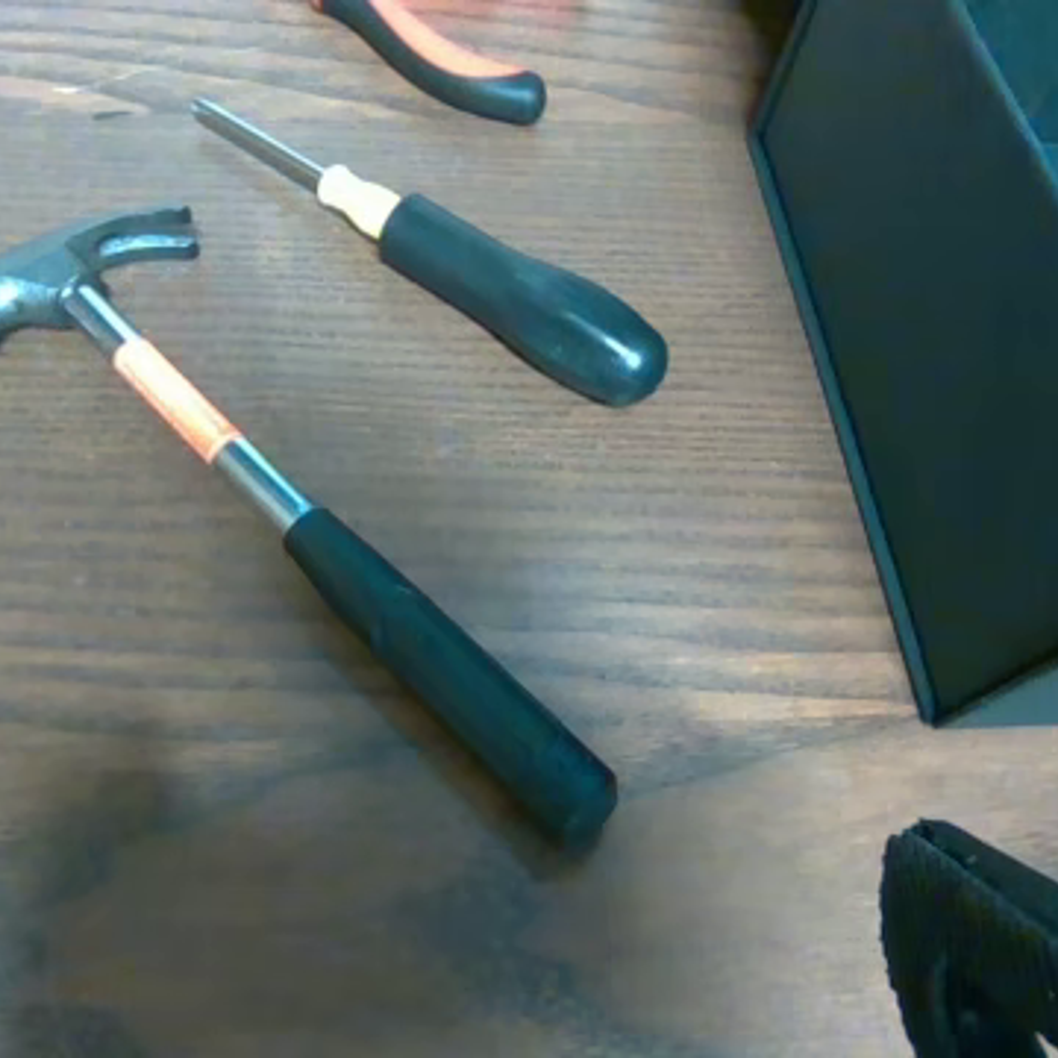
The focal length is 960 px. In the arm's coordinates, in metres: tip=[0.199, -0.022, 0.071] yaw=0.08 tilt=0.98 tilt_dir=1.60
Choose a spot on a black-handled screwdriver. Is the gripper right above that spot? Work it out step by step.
Black-handled screwdriver: pixel (556, 318)
Going straight down, the gripper lands at: (384, 958)
Gap right in the image ≈ 0.035 m
Gap up in the image ≈ 0.133 m
Image right, in the arm's axes = (cos(yaw), sin(yaw)) = (cos(0.08), sin(0.08)) = (0.997, 0.080)
Image up, in the arm's axes = (-sin(yaw), cos(yaw)) = (-0.080, 0.997)
Move = gap right × image right + gap up × image up = 0.035 × (0.997, 0.080) + 0.133 × (-0.080, 0.997) = (0.024, 0.135) m
New position = tip + move = (0.199, -0.022) + (0.024, 0.135) = (0.223, 0.113) m
Distance to move = √(0.024² + 0.135²) = 0.137 m
Lined up (within 0.02 m)? 0.137 ≥ 0.02, so no
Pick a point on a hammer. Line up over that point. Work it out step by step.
Hammer: pixel (42, 292)
Going straight down, the gripper lands at: (384, 958)
Gap right in the image ≈ -0.082 m
Gap up in the image ≈ 0.136 m
Image right, in the arm's axes = (cos(yaw), sin(yaw)) = (cos(0.08), sin(0.08)) = (0.997, 0.080)
Image up, in the arm's axes = (-sin(yaw), cos(yaw)) = (-0.080, 0.997)
Move = gap right × image right + gap up × image up = -0.082 × (0.997, 0.080) + 0.136 × (-0.080, 0.997) = (-0.093, 0.129) m
New position = tip + move = (0.199, -0.022) + (-0.093, 0.129) = (0.106, 0.107) m
Distance to move = √((-0.093)² + 0.129²) = 0.159 m
Lined up to begin with (within 0.02 m)? 0.159 ≥ 0.02, so no
